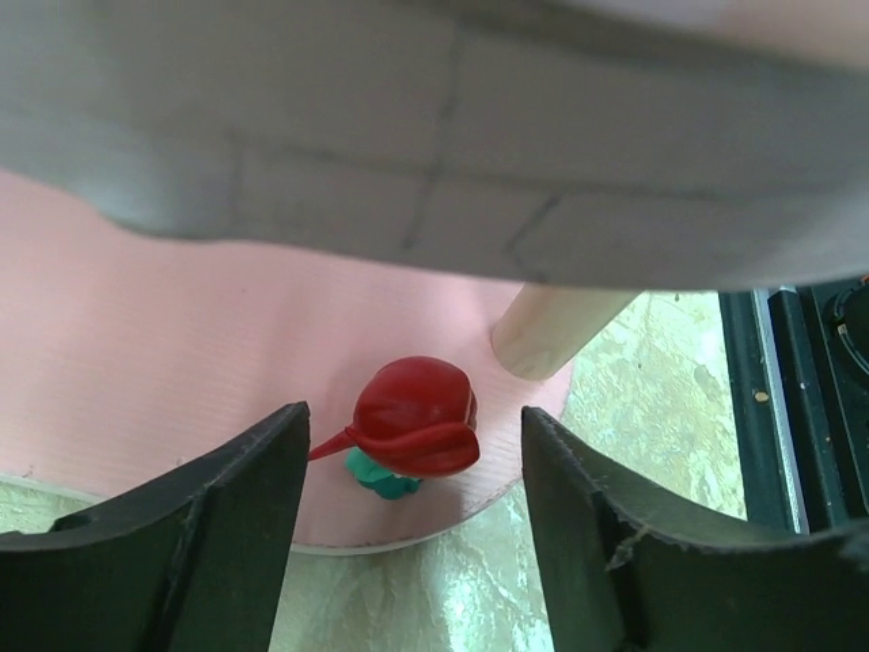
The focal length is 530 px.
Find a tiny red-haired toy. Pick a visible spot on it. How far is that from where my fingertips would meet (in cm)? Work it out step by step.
Where the fingertips would meet: pixel (413, 418), depth ≈ 14.8 cm
Tiny red-haired toy: pixel (414, 414), depth ≈ 13.8 cm
Forward = object depth - fingertip depth = 13.8 - 14.8 = -1.0 cm
Right of the fingertips ≈ 0.1 cm
Down from the fingertips ≈ -0.2 cm
Distance = √(forward² + right² + down²) = √((-1.0)² + 0.1² + (-0.2)²) = 1.0 cm
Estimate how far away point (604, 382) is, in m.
0.24
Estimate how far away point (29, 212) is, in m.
0.18
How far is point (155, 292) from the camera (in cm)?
18.2
